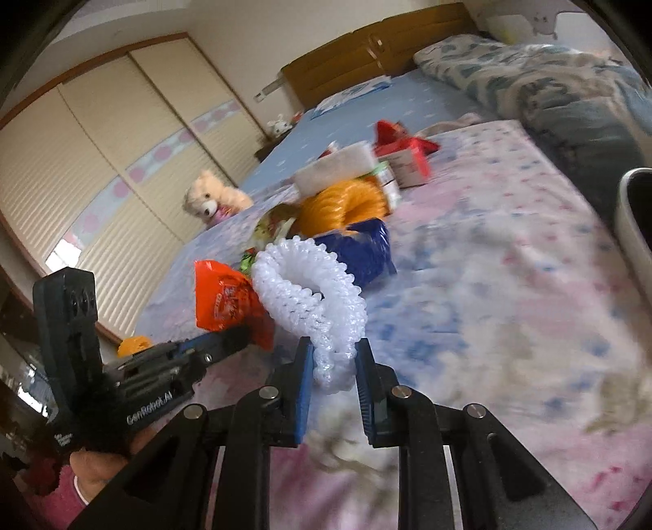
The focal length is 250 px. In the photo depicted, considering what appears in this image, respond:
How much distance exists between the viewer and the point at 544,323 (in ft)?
0.336

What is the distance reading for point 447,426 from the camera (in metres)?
0.062

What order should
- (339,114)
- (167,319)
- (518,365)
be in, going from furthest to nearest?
(339,114), (167,319), (518,365)

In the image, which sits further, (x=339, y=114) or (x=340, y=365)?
(x=339, y=114)

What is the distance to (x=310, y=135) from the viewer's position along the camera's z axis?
1.188 meters

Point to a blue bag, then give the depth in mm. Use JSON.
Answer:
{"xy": [359, 248], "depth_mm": 146}

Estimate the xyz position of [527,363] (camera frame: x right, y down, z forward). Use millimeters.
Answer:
(103, 44, 97)

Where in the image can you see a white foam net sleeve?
(309, 285)

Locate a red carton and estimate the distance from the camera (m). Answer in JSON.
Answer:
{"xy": [407, 155], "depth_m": 0.229}

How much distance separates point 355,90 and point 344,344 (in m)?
2.045

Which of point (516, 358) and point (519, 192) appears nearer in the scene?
point (516, 358)

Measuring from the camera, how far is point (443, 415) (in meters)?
0.066

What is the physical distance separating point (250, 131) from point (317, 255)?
8.653ft

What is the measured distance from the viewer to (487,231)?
164 mm

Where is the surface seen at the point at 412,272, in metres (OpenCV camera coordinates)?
(0.061, -0.005, 0.182)

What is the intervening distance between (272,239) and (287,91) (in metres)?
2.416

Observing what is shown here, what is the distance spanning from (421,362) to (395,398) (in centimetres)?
7.0

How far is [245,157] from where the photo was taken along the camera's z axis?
2068 mm

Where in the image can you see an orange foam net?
(346, 203)

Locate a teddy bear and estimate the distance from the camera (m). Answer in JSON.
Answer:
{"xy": [212, 200], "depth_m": 0.576}

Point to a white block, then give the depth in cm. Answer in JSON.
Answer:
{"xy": [334, 171], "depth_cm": 21.3}

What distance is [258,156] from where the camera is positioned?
7.170 feet

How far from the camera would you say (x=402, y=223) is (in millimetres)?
225
